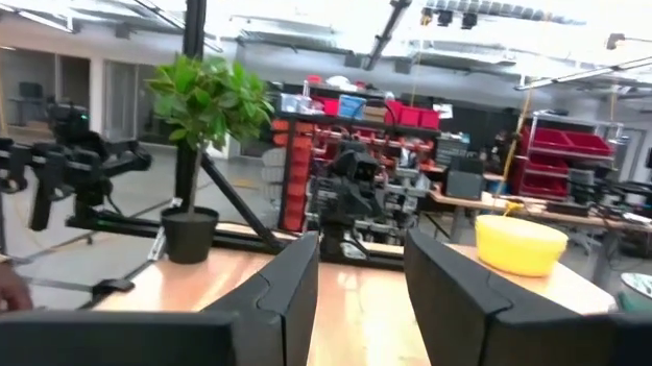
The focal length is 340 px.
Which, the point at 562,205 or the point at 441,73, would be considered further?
the point at 441,73

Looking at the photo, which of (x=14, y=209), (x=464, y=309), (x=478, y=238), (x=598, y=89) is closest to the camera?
(x=464, y=309)

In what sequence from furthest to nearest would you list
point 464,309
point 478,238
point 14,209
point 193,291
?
1. point 14,209
2. point 193,291
3. point 478,238
4. point 464,309

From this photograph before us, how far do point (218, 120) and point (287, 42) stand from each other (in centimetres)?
492.7

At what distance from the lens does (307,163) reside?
300.5 cm

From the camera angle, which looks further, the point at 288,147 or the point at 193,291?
the point at 288,147

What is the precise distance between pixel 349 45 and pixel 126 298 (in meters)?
5.050

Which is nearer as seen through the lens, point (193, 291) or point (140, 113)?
point (193, 291)

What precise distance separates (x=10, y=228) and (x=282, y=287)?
3355mm

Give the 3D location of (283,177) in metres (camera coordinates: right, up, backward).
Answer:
(-0.398, 0.048, -3.109)

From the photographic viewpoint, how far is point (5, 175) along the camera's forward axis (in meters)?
0.624

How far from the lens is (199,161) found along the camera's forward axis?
0.706 m

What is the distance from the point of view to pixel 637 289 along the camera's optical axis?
242mm

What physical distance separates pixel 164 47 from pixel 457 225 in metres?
4.802

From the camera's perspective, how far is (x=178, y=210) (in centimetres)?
74.2

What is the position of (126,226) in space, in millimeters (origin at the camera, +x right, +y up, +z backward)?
(-489, -107, -809)

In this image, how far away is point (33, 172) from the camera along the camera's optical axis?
26.26 inches

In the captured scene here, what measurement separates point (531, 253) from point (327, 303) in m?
0.342

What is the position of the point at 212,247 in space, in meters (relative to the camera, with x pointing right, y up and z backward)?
(-0.273, -0.155, -0.796)

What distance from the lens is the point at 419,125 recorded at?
94.40 inches

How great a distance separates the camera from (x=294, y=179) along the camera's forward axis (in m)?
3.070

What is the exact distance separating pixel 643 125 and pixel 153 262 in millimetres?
6328

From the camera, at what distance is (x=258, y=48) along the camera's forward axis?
16.754ft
